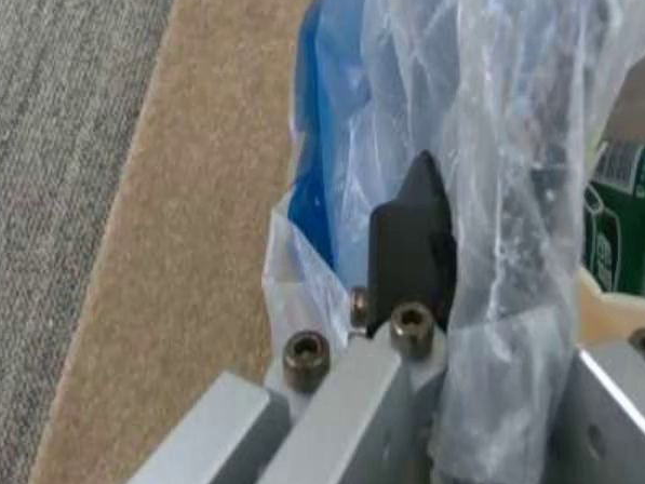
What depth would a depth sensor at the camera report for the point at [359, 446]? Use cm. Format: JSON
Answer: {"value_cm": 7.4}
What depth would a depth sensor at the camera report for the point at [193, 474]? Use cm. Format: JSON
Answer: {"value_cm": 7.3}
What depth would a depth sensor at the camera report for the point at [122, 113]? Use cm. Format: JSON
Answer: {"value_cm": 46.7}
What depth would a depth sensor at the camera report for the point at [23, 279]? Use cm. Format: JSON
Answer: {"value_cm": 42.7}
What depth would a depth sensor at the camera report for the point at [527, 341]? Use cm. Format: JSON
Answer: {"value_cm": 9.0}
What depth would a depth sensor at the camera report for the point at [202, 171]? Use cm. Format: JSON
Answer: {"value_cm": 44.0}
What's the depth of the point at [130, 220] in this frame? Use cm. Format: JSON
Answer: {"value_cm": 43.1}
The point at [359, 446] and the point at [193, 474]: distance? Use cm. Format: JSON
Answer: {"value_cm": 2.2}
